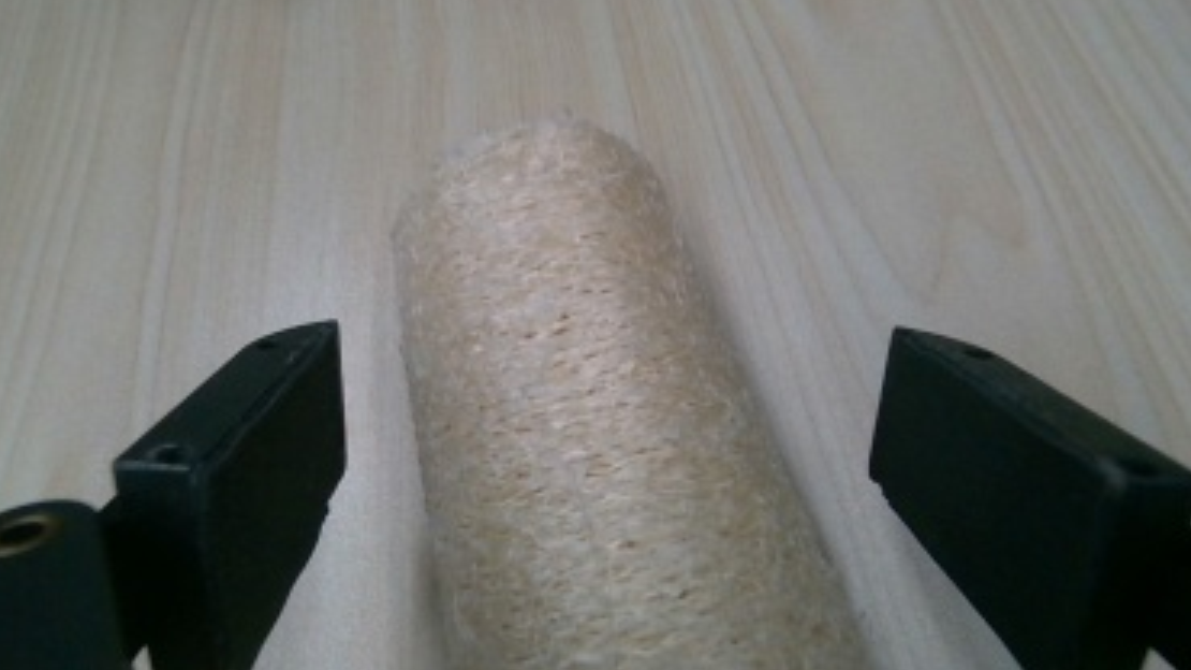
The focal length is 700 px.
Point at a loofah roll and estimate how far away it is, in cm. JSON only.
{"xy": [638, 578], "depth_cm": 7.1}
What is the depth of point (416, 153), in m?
0.16
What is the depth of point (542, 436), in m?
0.08
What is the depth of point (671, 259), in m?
0.10
